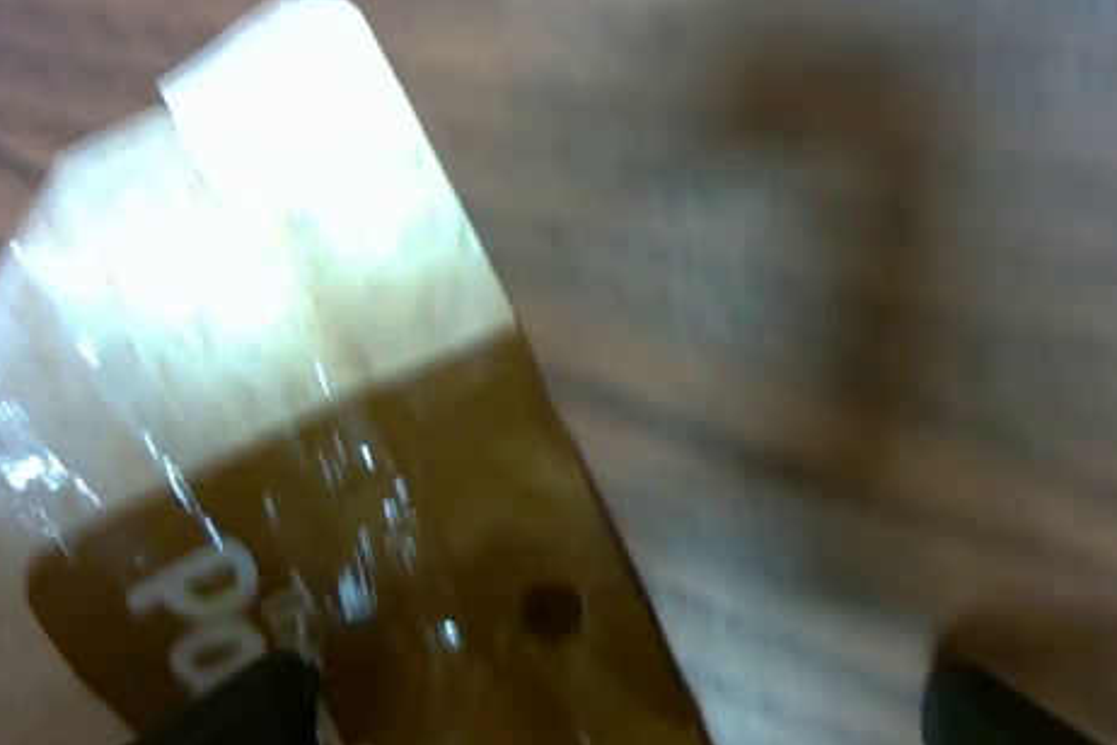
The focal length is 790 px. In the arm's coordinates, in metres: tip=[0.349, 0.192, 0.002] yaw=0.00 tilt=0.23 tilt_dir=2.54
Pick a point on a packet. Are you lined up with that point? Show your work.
Packet: pixel (230, 463)
Spot straight below the gripper: (652, 653)
Offset right in the image ≈ -0.058 m
Offset up in the image ≈ 0.023 m
Image right, in the arm's axes = (cos(yaw), sin(yaw)) = (cos(0.00), sin(0.00)) = (1.000, 0.000)
Image up, in the arm's axes = (-sin(yaw), cos(yaw)) = (0.000, 1.000)
Move = offset right × image right + offset up × image up = -0.058 × (1.000, 0.000) + 0.023 × (0.000, 1.000) = (-0.058, 0.023) m
Target = tip + move = (0.349, 0.192) + (-0.058, 0.023) = (0.291, 0.215) m
Length of the move = √((-0.058)² + 0.023²) = 0.062 m
Lined up (within 0.02 m)? 0.062 ≥ 0.02, so no
